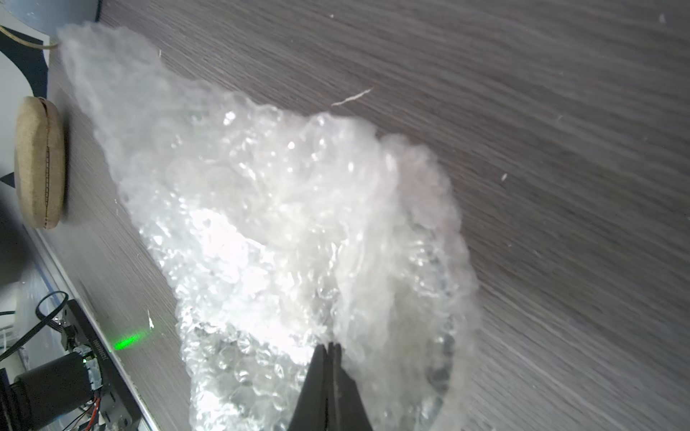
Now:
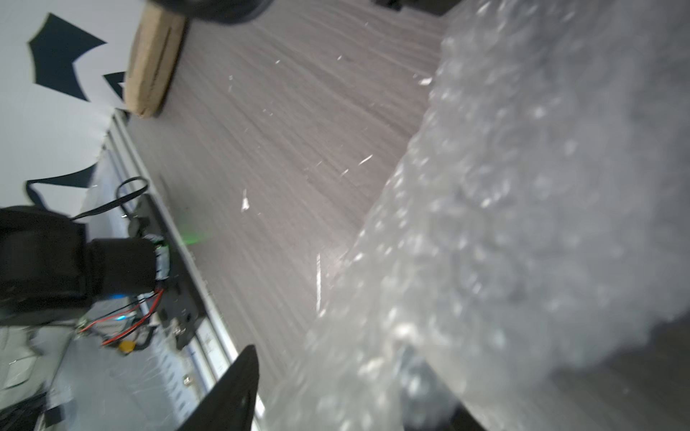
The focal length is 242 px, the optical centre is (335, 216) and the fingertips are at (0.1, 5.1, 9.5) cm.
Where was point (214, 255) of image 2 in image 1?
[137, 364]
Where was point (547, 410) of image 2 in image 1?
out of view
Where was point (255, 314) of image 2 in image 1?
[176, 419]
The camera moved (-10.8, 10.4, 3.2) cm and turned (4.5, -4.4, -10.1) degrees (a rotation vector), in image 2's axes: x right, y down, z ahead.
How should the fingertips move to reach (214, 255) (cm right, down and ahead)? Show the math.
Match in image 1: (137, 364)
Lens distortion: small, but non-square pixels can throw off triangulation
Depth ≈ 25.9 cm
Right of the camera ≈ -12.9 cm
Down from the camera ≈ 3.9 cm
From the fingertips = (right, down, depth) - fingertips = (-12.9, 3.9, 25.9) - (0.1, 5.1, 9.5) = (-13.0, -1.2, 16.4) cm
Between the fingers? no
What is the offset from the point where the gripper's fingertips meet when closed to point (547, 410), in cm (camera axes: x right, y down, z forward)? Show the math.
Match in image 1: out of view, so can't triangulate
Depth ≈ 11.2 cm
Right of the camera ≈ 9.8 cm
Down from the camera ≈ 8.4 cm
From the fingertips = (right, down, depth) - fingertips = (9.8, 8.4, 11.2) - (0.1, 5.1, 9.5) = (9.7, 3.3, 1.7) cm
Between the fingers? no
